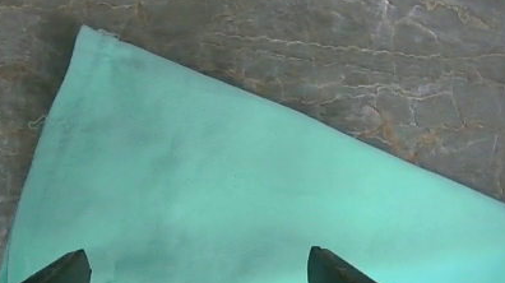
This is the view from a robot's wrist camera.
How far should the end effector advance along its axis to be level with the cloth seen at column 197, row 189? Still 7.0 centimetres.
